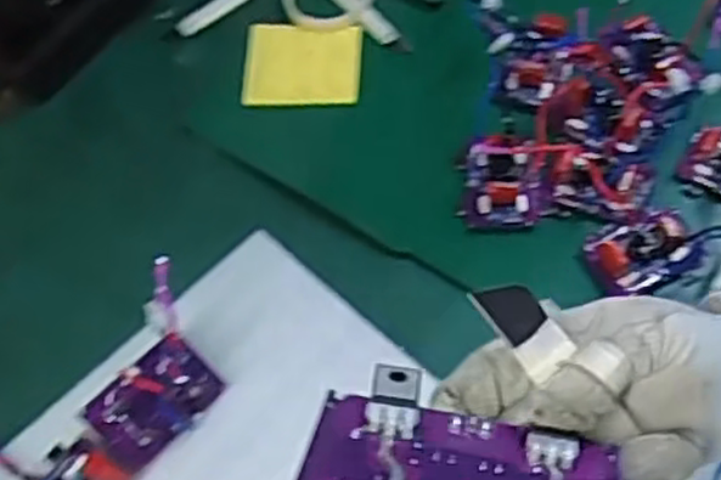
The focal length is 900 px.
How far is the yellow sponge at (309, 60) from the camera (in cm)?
89.2
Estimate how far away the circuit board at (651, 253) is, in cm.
79.0
